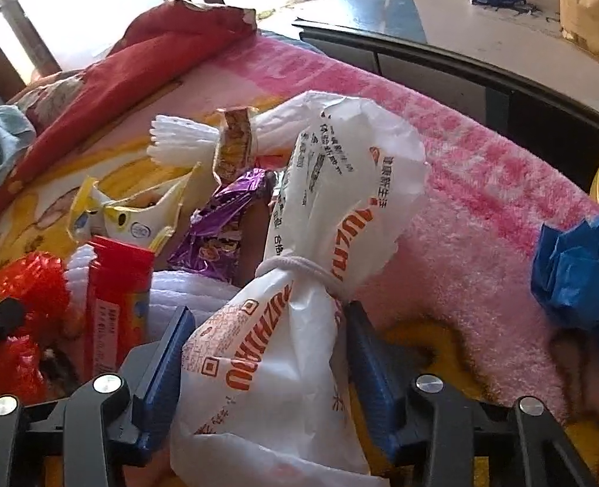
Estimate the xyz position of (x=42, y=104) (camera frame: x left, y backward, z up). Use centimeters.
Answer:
(40.7, -44.0, 22.3)

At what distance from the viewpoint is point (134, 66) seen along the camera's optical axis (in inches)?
16.14

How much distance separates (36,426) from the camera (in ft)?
0.191

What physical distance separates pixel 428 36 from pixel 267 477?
75.8 centimetres

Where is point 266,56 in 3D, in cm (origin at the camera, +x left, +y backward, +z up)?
(3.4, -38.3, 21.9)

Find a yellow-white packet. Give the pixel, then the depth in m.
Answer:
[123, 220], 0.214 m

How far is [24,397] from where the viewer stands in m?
0.141

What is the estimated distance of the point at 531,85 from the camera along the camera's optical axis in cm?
44.1

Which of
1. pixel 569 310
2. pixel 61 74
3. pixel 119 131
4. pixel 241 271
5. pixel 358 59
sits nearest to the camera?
pixel 569 310

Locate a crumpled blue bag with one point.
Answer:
(598, 273)

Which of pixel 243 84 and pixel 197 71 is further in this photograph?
pixel 197 71

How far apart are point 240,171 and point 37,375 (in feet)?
0.583

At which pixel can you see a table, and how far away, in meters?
(528, 33), 0.530 meters

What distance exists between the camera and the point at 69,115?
0.388m

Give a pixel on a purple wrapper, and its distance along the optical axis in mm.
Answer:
[223, 226], 188 mm

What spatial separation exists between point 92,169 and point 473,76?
612mm

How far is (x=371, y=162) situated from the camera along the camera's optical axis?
0.126 metres

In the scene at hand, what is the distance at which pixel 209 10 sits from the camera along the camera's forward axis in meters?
0.403

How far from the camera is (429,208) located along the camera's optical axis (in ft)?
0.621

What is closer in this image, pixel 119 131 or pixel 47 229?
pixel 47 229

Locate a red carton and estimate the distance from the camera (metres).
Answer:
(118, 303), 0.132 metres

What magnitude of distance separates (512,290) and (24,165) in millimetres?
531
